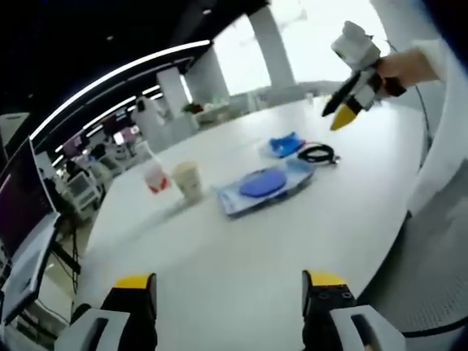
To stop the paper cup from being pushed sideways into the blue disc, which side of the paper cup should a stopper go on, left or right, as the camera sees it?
right
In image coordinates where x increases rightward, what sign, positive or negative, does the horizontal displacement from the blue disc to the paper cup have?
negative
